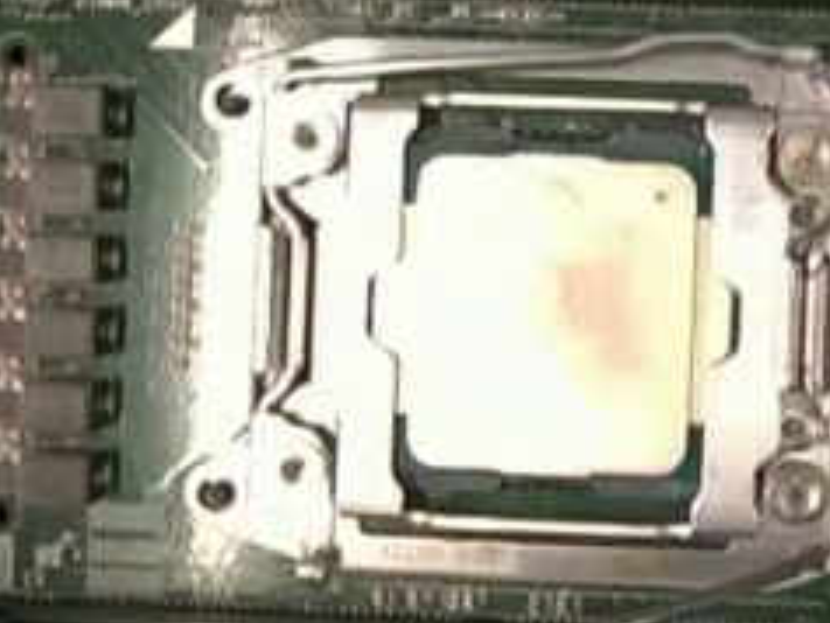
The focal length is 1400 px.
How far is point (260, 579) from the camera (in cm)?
19.8
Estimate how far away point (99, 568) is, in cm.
19.8
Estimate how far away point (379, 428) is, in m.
0.191
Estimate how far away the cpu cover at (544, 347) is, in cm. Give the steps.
True span ≈ 7.5 cm
Endpoints: (534, 582), (557, 44)
Apparent span = √((557 − 534)² + (582 − 44)²) = 538 px
Depth = focal length × true span / apparent span = 1400 × 7.5 / 538 = 19.5 cm
